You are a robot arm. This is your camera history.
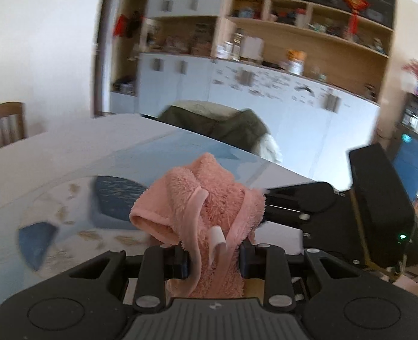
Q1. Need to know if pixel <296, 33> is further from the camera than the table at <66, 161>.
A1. Yes

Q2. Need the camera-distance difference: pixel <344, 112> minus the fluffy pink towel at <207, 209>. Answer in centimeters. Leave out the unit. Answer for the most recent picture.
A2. 146

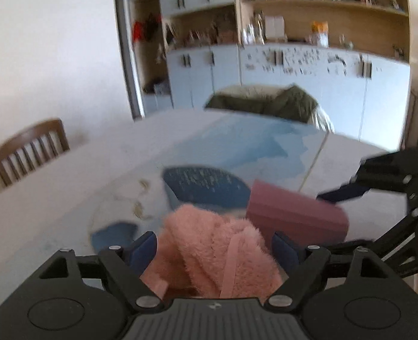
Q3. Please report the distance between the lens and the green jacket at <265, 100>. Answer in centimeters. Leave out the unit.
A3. 77

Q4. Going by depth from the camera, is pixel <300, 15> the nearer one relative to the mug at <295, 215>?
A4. No

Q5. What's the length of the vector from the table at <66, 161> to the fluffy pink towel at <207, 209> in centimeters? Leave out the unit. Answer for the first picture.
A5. 44

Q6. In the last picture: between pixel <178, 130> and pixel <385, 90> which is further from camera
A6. pixel <385, 90>

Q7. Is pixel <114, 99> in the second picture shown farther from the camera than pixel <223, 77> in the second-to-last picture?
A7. No

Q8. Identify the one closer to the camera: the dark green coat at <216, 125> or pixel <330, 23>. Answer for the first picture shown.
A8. dark green coat at <216, 125>

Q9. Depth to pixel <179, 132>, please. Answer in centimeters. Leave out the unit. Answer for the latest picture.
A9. 57

